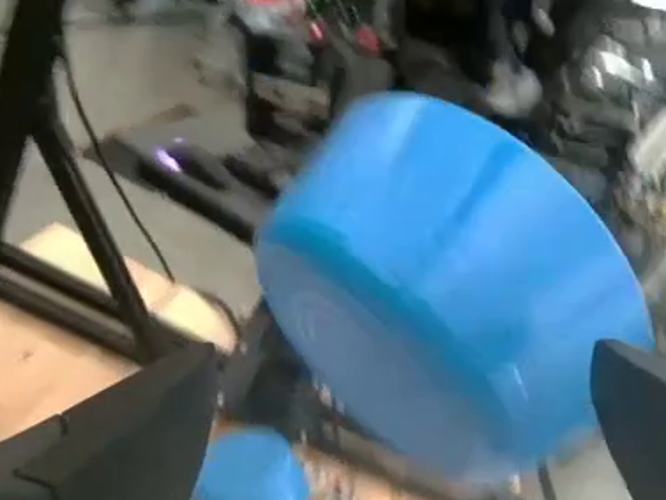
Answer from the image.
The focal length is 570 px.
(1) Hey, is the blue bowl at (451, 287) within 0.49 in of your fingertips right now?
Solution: No.
